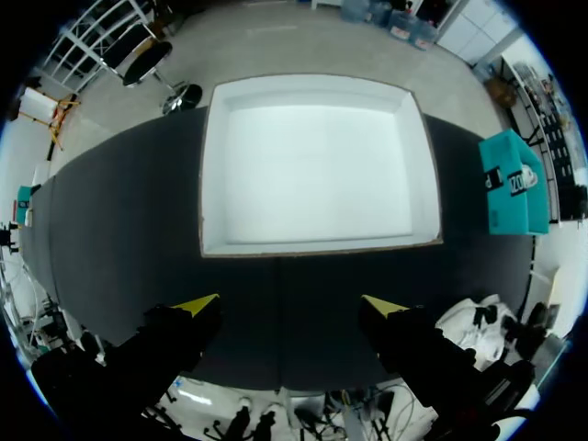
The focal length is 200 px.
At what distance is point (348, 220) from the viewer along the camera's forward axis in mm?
350

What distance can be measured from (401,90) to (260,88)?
26.8 cm

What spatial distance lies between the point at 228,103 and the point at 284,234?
286 millimetres

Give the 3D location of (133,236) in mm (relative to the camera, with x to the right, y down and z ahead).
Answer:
(-381, 27, 348)

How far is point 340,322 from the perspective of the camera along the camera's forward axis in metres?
0.35

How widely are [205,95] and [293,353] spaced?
1634 millimetres

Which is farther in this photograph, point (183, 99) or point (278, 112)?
point (183, 99)

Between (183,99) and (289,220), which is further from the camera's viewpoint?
(183,99)

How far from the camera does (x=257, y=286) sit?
0.35 metres

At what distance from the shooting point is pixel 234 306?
1.142 feet

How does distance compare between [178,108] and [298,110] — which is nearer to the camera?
[298,110]

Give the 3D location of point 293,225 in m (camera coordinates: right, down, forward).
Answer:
(0.000, 0.001, 0.349)

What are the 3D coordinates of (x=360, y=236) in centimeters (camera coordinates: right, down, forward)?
(12.6, 2.1, 35.0)

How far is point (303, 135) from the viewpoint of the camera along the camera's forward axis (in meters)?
0.35

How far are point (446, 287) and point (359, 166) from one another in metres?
0.36

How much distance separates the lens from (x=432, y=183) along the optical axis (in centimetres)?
26.7

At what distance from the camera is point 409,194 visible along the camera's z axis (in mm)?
349

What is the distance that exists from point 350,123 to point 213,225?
12.92 inches

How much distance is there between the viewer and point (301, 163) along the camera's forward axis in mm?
350

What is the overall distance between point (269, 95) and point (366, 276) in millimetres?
398

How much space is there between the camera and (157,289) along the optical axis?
347mm
